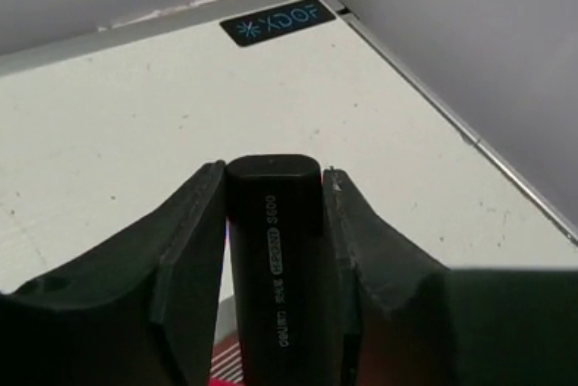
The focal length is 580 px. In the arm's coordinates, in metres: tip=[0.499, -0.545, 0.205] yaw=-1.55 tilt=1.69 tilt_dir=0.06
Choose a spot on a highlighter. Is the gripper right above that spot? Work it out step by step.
Highlighter: at (279, 235)
Spot straight below the gripper: (274, 180)
Offset right in the image ≈ 0.002 m
Offset up in the image ≈ -0.017 m
Image right, in the arm's axes = (cos(yaw), sin(yaw)) = (cos(-1.55), sin(-1.55)) = (0.021, -1.000)
Image up, in the arm's axes = (-sin(yaw), cos(yaw)) = (1.000, 0.021)
Move = offset right × image right + offset up × image up = 0.002 × (0.021, -1.000) + (-0.017) × (1.000, 0.021) = (-0.017, -0.002) m
New position = tip + move = (0.499, -0.545) + (-0.017, -0.002) = (0.482, -0.547) m
Length of the move = √((-0.017)² + (-0.002)²) = 0.017 m
Lined up (within 0.02 m)? 0.017 < 0.02, so yes
